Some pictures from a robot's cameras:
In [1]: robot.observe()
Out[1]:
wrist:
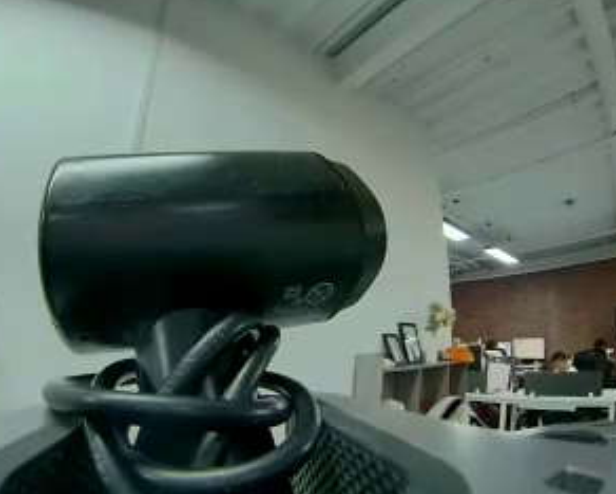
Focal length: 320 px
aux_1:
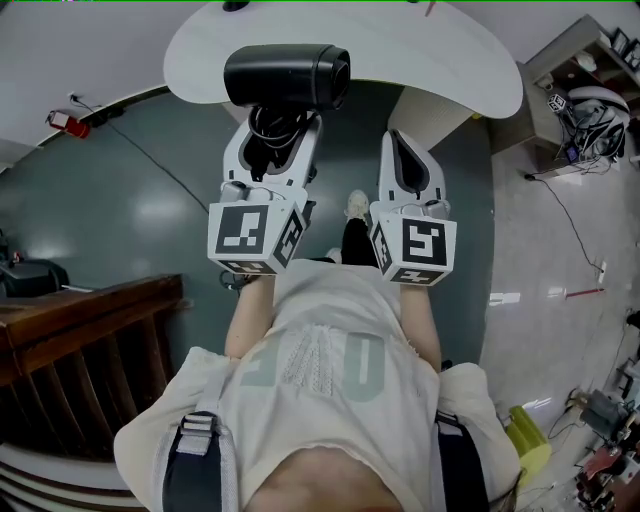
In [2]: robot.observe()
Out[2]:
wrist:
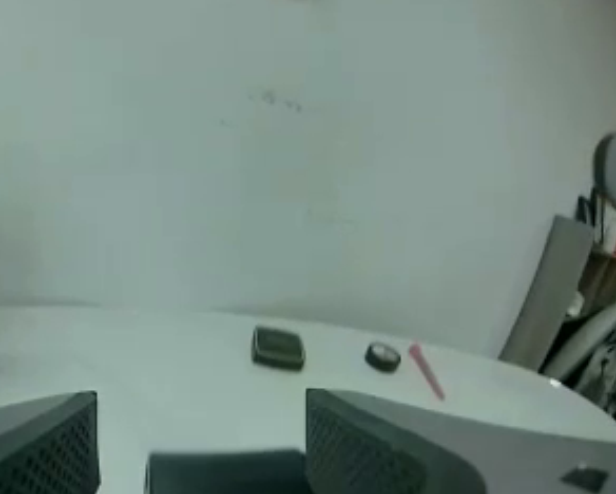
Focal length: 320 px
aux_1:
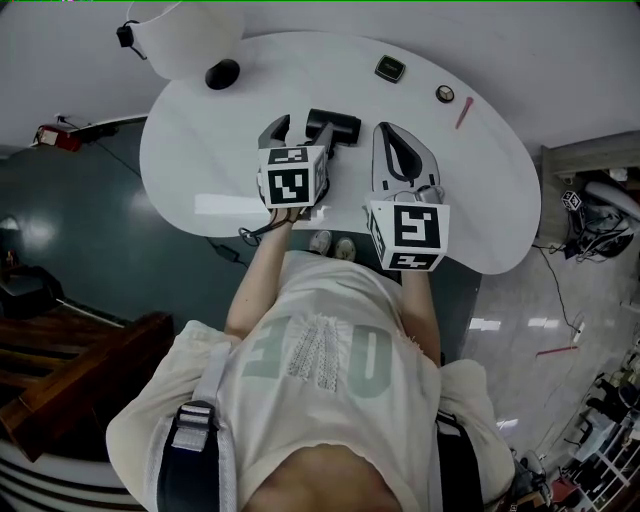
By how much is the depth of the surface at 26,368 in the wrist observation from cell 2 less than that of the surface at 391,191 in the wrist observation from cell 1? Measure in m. 1.58
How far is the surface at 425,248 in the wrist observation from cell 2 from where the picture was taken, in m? 0.64
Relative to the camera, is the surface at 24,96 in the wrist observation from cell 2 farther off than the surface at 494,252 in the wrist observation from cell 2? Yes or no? no
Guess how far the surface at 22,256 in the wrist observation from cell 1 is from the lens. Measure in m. 0.60
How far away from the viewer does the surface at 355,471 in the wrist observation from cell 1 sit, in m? 0.08
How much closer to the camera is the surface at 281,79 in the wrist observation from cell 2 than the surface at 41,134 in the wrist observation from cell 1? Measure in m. 0.27
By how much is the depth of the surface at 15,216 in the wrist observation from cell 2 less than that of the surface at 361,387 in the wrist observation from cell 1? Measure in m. 0.99
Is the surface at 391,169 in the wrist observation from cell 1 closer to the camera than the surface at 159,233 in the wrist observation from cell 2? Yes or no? no
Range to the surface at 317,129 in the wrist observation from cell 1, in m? 1.49
